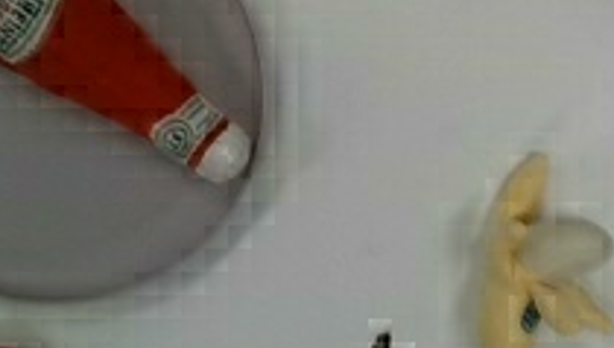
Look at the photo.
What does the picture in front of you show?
A red bottle with a white cap lies on a round grey plate at the left, and a pale yellow, peeled-banana-like object with a whitish part is at the right on a white surface.

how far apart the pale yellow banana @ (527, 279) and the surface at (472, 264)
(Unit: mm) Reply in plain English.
The distance of the pale yellow banana @ (527, 279) from the surface at (472, 264) is about 38 mm.

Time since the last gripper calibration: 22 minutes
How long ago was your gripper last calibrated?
22 minutes ago

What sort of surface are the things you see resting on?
A plain white surface

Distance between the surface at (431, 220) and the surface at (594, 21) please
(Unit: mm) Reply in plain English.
The real-world distance between the surface at (431, 220) and the surface at (594, 21) is approximately 155 mm.

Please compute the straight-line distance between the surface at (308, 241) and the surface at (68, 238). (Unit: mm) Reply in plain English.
The actual distance between the surface at (308, 241) and the surface at (68, 238) is close to 136 mm.

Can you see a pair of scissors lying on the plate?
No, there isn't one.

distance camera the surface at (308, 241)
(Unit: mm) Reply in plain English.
Measured from the camera, the surface at (308, 241) is 546 mm away.

